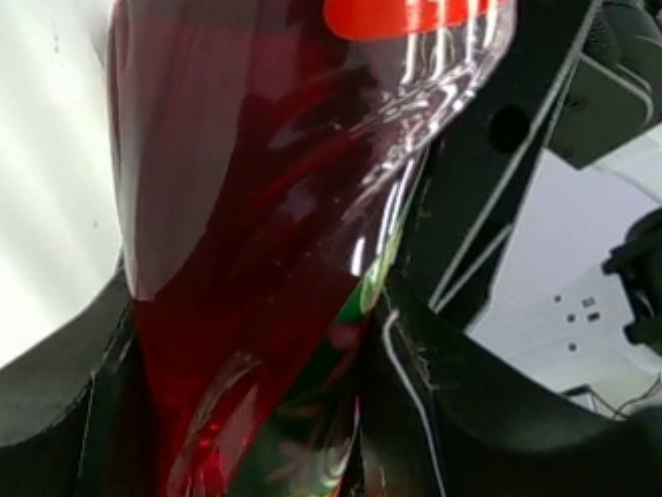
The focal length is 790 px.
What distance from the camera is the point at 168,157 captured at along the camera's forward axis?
0.295 feet

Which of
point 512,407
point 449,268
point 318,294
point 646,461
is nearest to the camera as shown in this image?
point 646,461

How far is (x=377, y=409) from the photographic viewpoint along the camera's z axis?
0.078 m

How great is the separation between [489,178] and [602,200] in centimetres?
66.4

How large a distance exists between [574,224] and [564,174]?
0.055 meters

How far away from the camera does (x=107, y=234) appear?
52.5cm

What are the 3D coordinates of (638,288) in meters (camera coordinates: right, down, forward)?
(0.187, 0.023, 0.494)

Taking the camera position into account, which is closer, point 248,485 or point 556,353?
point 248,485

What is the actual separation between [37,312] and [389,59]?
0.383m

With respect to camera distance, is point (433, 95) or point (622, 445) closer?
point (622, 445)

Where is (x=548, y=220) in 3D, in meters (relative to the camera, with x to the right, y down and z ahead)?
(0.215, -0.030, 0.798)

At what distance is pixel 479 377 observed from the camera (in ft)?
0.294

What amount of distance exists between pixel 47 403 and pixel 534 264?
2.559 feet

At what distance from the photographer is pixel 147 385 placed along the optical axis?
8.4 cm

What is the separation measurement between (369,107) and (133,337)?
0.043m

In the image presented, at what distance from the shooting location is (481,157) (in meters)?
0.159

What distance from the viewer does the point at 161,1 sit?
8.2 cm

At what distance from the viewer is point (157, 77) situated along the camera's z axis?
0.086 m

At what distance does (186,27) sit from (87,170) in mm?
461

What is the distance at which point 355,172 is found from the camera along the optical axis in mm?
92

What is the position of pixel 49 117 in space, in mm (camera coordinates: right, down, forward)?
(-178, -83, 480)

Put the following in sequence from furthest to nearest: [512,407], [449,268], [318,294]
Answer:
1. [449,268]
2. [318,294]
3. [512,407]

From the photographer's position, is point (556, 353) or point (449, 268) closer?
point (449, 268)
